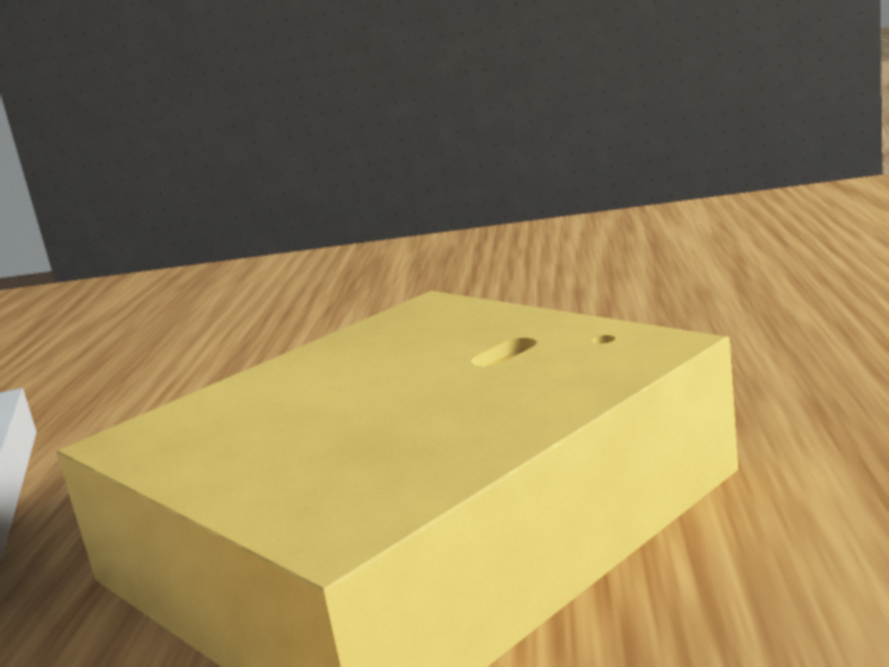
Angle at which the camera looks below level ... 19°
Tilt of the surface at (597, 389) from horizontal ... 0°
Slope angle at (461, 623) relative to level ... 90°
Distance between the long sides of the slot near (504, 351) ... 12 millimetres
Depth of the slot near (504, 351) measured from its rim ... 5 millimetres
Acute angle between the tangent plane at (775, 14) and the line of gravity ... 0°
